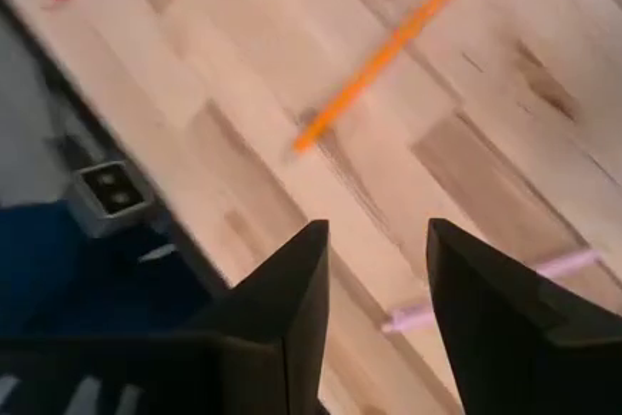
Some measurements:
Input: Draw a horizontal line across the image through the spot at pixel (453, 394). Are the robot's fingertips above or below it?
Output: In the image, the robot's fingertips are above the spot at pixel (453, 394).
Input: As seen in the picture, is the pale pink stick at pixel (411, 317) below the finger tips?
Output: Yep.
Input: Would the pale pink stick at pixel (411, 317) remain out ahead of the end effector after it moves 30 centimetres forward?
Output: Nope
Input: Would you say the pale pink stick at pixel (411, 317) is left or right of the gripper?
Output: The answer is right.
